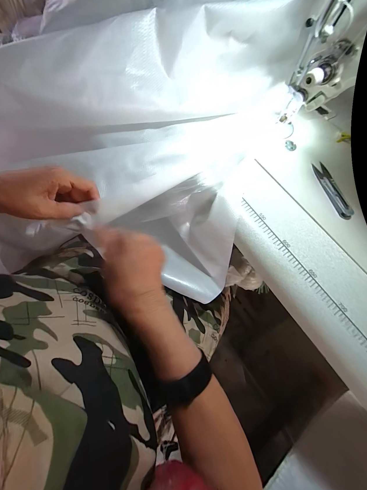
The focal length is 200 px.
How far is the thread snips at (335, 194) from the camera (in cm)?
31.3
